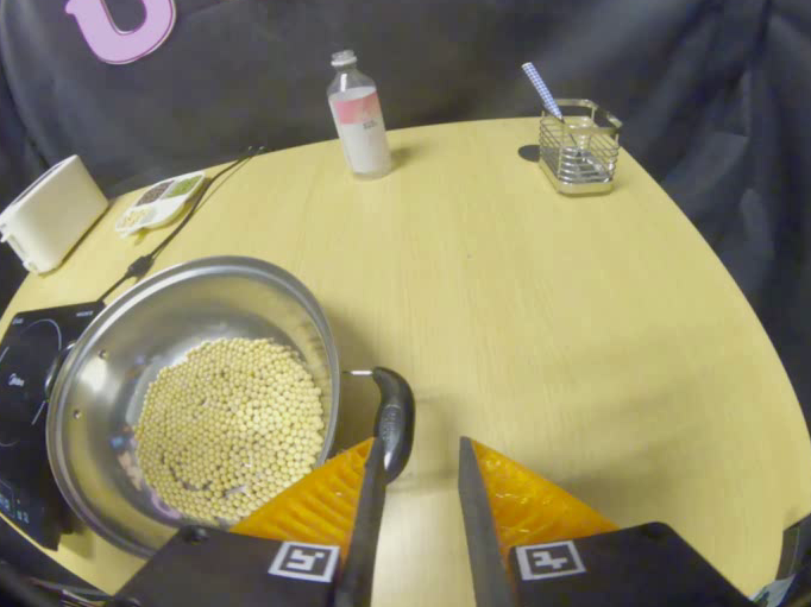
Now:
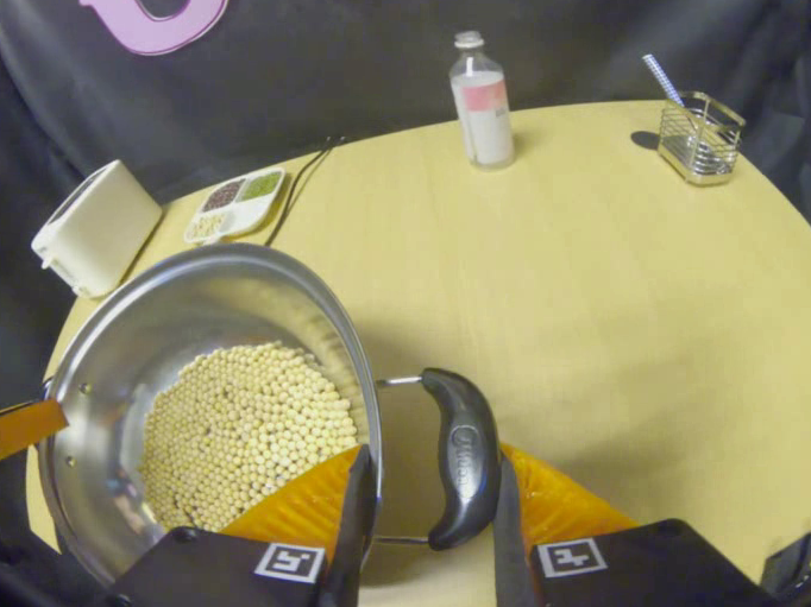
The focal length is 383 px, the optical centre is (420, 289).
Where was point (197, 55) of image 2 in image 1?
[150, 66]
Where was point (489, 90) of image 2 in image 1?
[358, 104]
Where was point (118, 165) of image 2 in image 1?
[75, 159]
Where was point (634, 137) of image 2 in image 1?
[522, 150]
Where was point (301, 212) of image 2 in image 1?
[207, 210]
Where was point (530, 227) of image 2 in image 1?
[373, 230]
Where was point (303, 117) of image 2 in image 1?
[230, 126]
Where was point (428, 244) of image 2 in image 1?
[284, 241]
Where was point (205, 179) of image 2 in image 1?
[149, 179]
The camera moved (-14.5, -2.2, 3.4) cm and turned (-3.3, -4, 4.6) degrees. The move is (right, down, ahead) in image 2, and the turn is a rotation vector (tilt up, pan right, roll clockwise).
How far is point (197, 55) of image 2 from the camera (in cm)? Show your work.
In image 1: (150, 66)
Lens distortion: too large to triangulate
Depth by eye ≈ 41.2 cm
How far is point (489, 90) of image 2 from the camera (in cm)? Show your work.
In image 1: (358, 104)
Lens distortion: too large to triangulate
Depth by eye ≈ 36.8 cm
